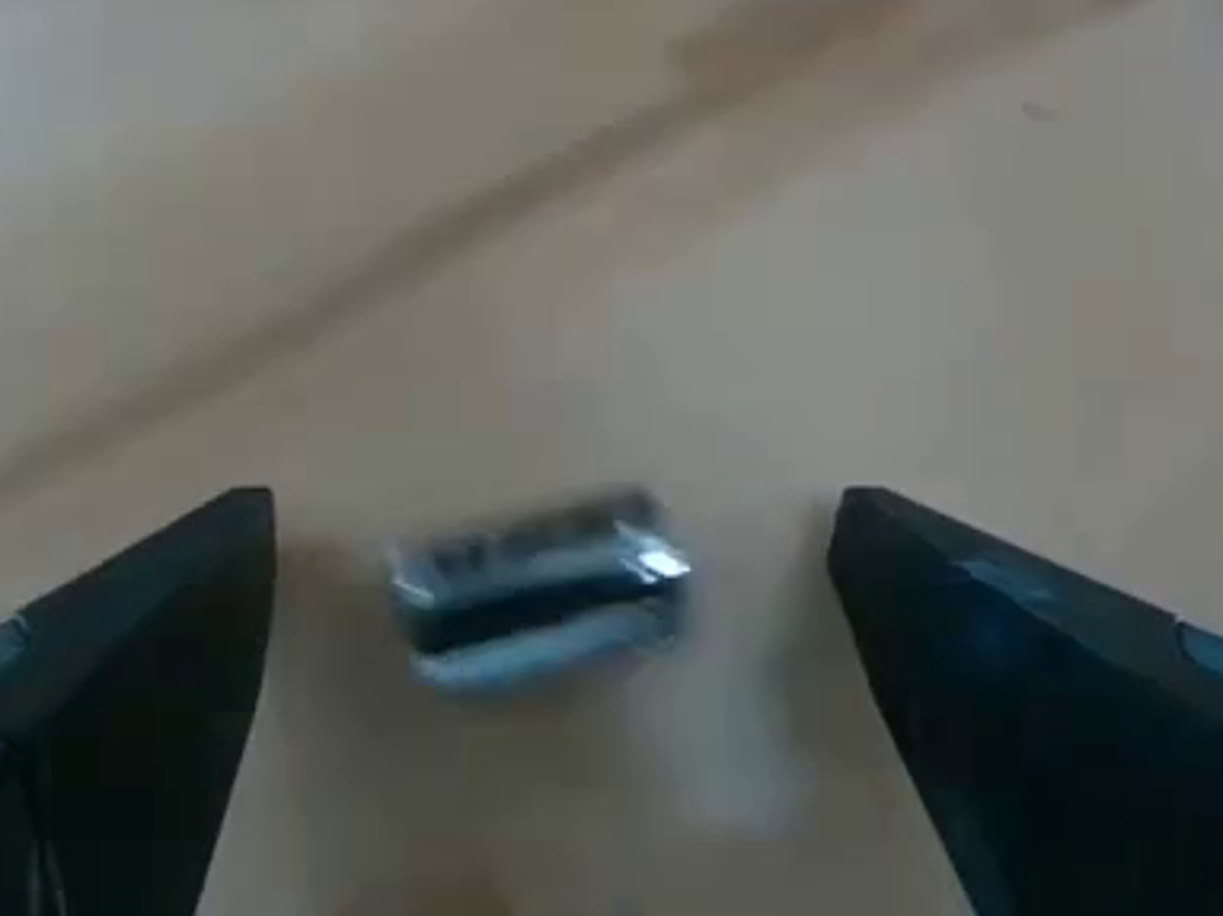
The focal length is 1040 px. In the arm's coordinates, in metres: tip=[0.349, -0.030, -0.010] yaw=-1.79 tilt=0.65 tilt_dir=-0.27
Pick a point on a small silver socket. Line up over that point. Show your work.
Small silver socket: pixel (538, 585)
Where the gripper would land: (564, 532)
Offset right in the image: about -0.004 m
Offset up in the image: about -0.006 m
Image right, in the arm's axes = (cos(yaw), sin(yaw)) = (cos(-1.79), sin(-1.79)) = (-0.217, -0.976)
Image up, in the arm's axes = (-sin(yaw), cos(yaw)) = (0.976, -0.217)
Move = offset right * image right + offset up * image up = -0.004 * (-0.217, -0.976) + (-0.006) * (0.976, -0.217) = (-0.005, 0.005) m
New position = tip + move = (0.349, -0.030) + (-0.005, 0.005) = (0.344, -0.025) m
Distance to move = sqrt((-0.005)^2 + 0.005^2) = 0.007 m
Already lined up (within 0.02 m)? 0.007 < 0.02, so yes
